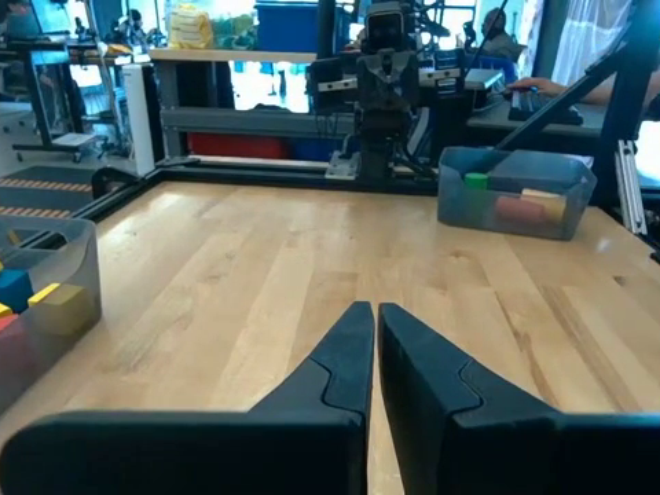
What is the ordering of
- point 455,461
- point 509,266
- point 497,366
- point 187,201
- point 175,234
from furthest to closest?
1. point 187,201
2. point 175,234
3. point 509,266
4. point 497,366
5. point 455,461

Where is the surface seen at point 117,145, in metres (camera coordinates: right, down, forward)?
(-1.851, -0.892, 3.881)

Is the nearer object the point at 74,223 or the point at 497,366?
the point at 497,366

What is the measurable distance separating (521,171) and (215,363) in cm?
55.4

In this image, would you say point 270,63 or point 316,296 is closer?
point 316,296

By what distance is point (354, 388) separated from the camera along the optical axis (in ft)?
0.213

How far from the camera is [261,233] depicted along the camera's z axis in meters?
0.568

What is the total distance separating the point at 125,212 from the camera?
620 mm

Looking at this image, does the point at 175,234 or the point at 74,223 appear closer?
the point at 74,223

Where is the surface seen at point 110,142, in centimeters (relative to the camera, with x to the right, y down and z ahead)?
(-192.4, -92.2, 390.6)

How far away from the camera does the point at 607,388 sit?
32.5 cm

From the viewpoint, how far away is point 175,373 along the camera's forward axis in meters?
0.331

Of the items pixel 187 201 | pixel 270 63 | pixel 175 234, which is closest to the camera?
pixel 175 234

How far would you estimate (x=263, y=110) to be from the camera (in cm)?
278.4

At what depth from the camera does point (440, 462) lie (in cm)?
6.3

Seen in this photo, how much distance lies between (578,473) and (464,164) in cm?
70.3

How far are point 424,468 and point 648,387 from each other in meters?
0.347

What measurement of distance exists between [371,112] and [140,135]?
2453mm

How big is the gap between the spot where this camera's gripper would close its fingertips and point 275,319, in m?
0.297

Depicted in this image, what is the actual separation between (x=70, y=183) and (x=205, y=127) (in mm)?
1237

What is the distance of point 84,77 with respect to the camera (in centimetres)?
402.1

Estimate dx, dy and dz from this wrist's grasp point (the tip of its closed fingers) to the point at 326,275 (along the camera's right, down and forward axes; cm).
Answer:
(-1.4, 1.0, 36.5)

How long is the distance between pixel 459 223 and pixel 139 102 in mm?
2599

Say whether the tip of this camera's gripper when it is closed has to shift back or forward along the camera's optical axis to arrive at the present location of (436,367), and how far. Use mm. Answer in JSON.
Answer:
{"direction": "back", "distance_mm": 38}

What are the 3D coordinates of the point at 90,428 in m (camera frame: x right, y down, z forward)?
(-0.019, 0.014, 0.035)

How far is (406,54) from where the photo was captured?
0.514 meters

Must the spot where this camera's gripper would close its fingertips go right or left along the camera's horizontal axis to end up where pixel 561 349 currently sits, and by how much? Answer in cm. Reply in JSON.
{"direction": "right", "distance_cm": 18.2}
